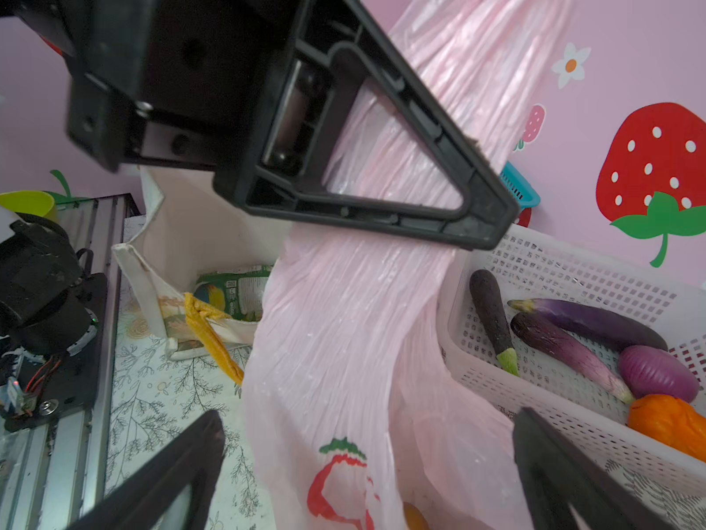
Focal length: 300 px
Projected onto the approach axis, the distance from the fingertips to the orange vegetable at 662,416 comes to 5.9in.
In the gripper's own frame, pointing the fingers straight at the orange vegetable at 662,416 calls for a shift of 12.7in to the right and 7.9in down.
